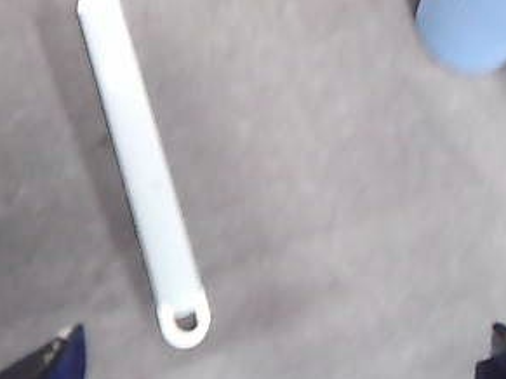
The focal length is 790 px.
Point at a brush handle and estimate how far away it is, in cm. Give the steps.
Location: (152, 193)
Opposite edges: (120, 168), (164, 157)
Apparent size = sqrt((164 - 120)^2 + (168 - 157)^2) = 45 px
Physical size ≈ 1.9 cm
Distance from the camera = focal length * physical size / apparent size = 790 * 1.9 / 45 = 33.4 cm
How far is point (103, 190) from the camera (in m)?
0.346
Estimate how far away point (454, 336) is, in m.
0.356
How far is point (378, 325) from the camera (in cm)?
35.0
